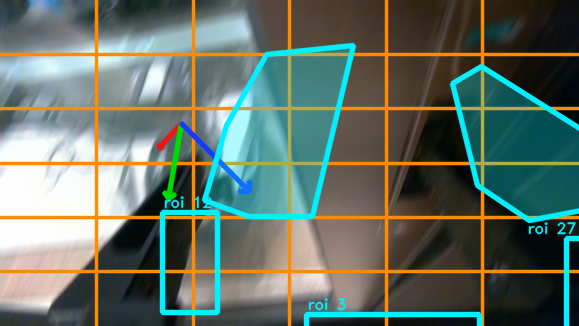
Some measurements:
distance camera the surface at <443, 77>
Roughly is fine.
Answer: about 12 cm
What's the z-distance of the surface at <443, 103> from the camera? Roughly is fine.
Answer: about 13 cm
